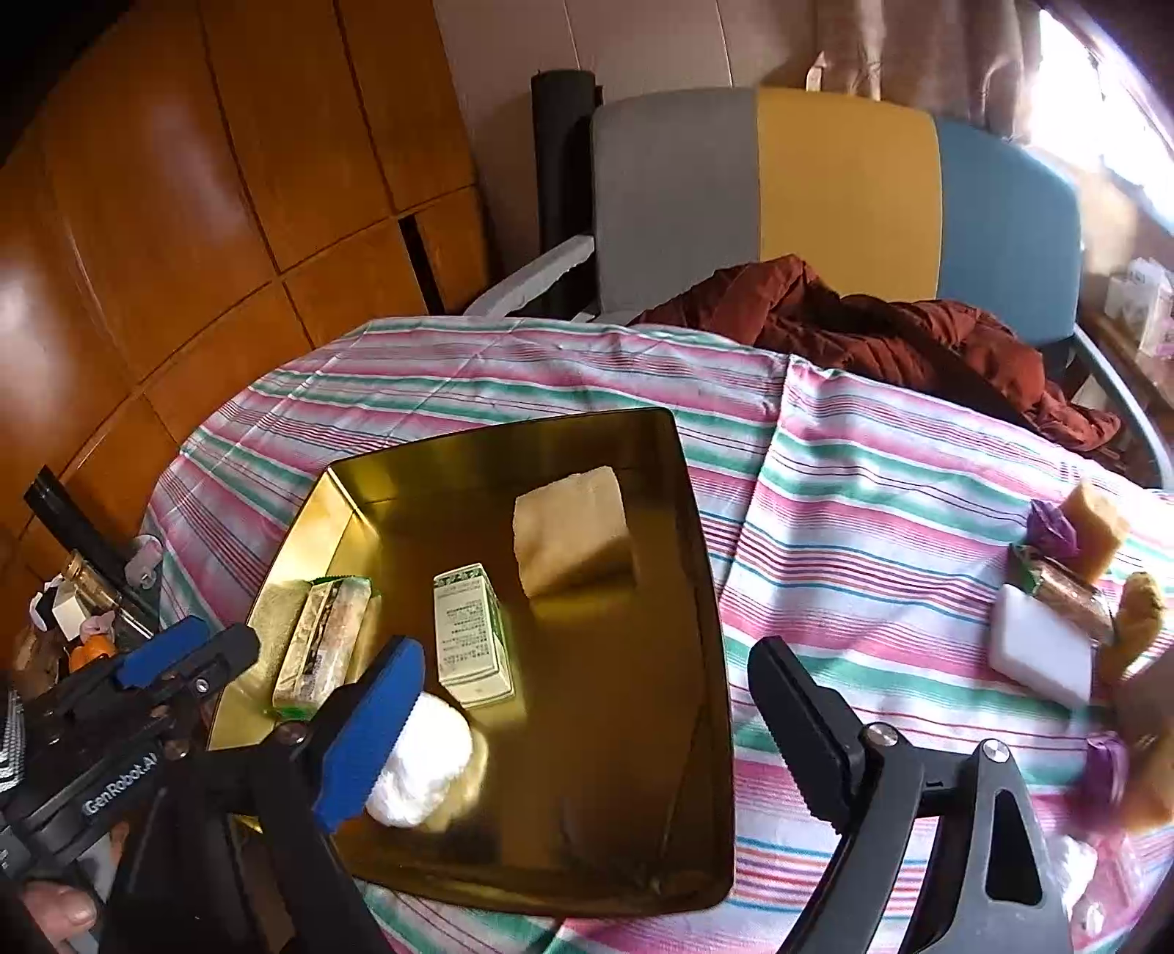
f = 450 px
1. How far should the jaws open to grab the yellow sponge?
2.6 inches.
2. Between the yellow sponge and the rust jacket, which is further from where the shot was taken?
The rust jacket.
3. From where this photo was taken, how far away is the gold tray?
9.1 inches.
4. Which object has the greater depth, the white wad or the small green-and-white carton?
The small green-and-white carton.
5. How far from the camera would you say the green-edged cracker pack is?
9.6 inches.
